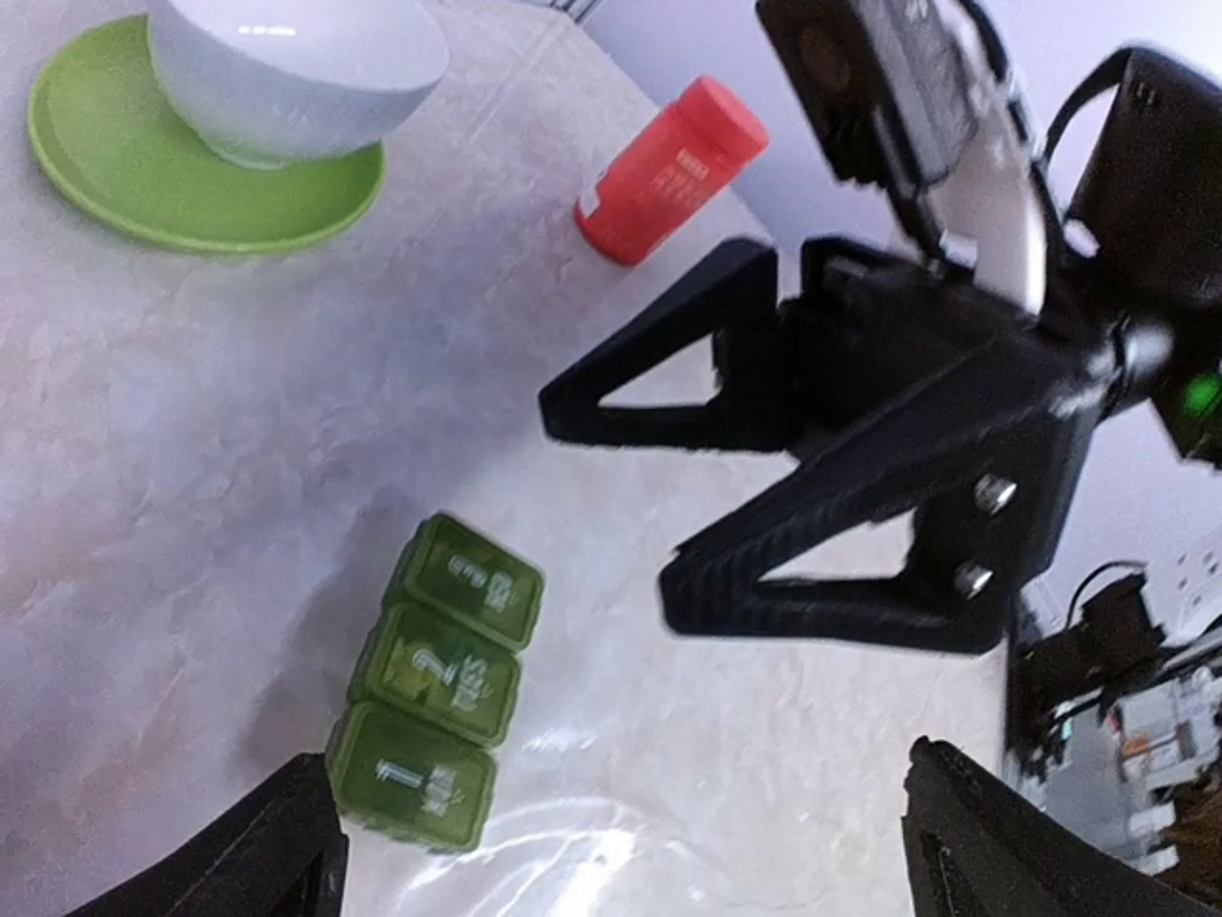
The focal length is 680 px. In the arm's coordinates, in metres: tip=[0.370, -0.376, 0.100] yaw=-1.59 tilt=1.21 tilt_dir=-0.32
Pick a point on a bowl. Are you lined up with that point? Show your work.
Bowl: pixel (287, 67)
Where the gripper would land if lowered vertically: (436, 825)
Gap right in the image: about -0.105 m
Gap up in the image: about 0.176 m
Image right, in the arm's axes = (cos(yaw), sin(yaw)) = (cos(-1.59), sin(-1.59)) = (-0.019, -1.000)
Image up, in the arm's axes = (-sin(yaw), cos(yaw)) = (1.000, -0.019)
Move = gap right * image right + gap up * image up = -0.105 * (-0.019, -1.000) + 0.176 * (1.000, -0.019) = (0.178, 0.102) m
New position = tip + move = (0.370, -0.376) + (0.178, 0.102) = (0.548, -0.274) m
Length of the move = sqrt(0.178^2 + 0.102^2) = 0.205 m
Lined up (within 0.02 m)? 0.205 >= 0.02, so no
